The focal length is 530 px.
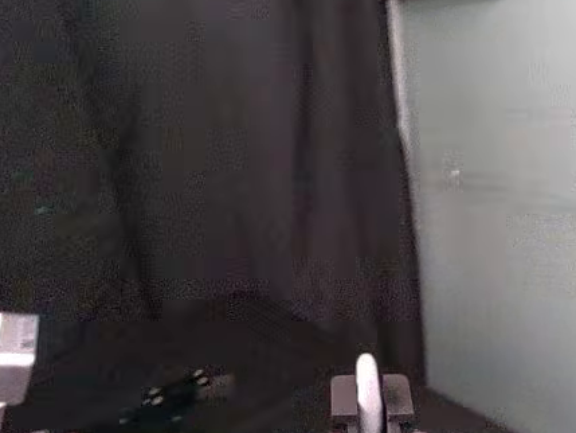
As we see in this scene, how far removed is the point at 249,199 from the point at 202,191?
0.084 meters

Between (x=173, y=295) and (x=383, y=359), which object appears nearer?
(x=173, y=295)

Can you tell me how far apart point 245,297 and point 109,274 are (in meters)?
0.230

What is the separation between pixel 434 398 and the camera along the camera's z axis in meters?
0.606

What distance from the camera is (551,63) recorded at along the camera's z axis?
68.9cm

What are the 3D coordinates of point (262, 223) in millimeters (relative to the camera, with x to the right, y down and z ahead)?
(-44, 13, 959)

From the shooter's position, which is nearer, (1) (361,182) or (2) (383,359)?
(1) (361,182)

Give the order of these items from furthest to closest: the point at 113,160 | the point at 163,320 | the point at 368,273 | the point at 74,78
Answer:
1. the point at 368,273
2. the point at 163,320
3. the point at 113,160
4. the point at 74,78

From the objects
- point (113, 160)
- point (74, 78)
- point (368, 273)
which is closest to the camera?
point (74, 78)

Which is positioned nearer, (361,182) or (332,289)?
(361,182)

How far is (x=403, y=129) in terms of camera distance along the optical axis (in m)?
0.928

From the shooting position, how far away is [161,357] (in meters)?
0.809

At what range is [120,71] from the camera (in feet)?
2.603

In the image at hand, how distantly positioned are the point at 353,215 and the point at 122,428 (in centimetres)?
61.0

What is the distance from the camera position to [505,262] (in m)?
0.847

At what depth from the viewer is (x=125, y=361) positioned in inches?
32.09

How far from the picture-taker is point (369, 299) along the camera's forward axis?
1.026 m

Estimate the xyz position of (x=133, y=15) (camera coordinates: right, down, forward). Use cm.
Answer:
(-22.5, -29.4, 78.0)

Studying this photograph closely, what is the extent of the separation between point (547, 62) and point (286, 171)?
45.3cm

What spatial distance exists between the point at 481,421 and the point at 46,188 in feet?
2.138

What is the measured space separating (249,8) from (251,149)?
0.229 metres

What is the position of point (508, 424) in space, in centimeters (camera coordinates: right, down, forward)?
(40.1, 37.8, 94.3)

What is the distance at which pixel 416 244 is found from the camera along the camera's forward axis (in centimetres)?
98.3
